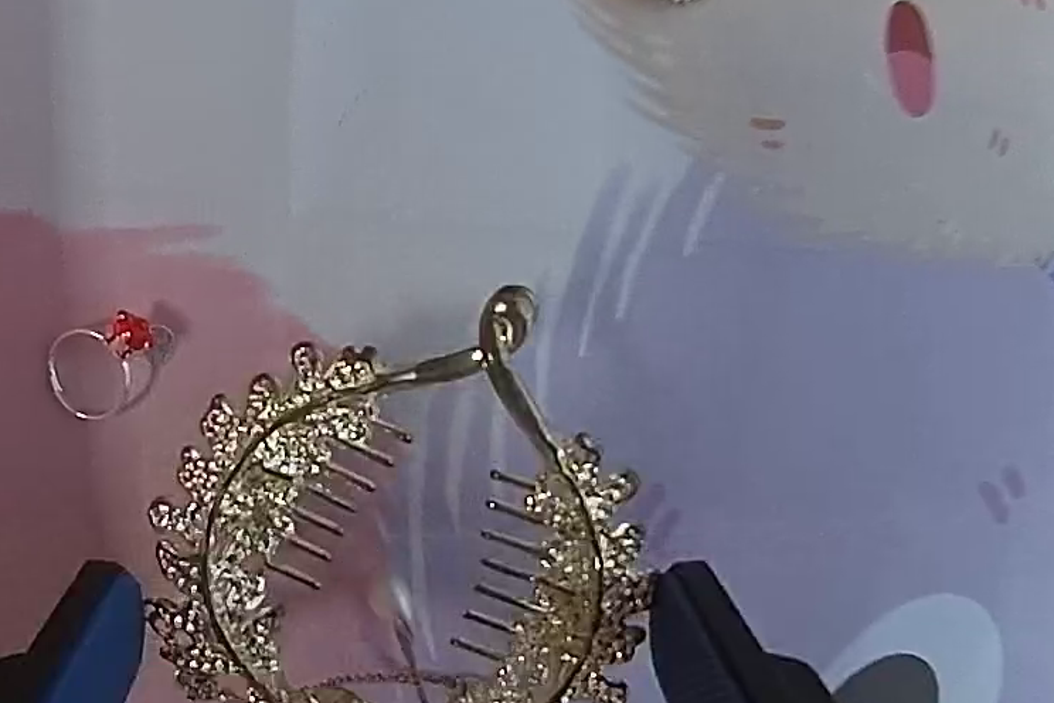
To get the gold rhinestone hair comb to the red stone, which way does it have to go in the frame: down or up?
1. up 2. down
1. up

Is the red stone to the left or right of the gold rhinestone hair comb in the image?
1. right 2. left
2. left

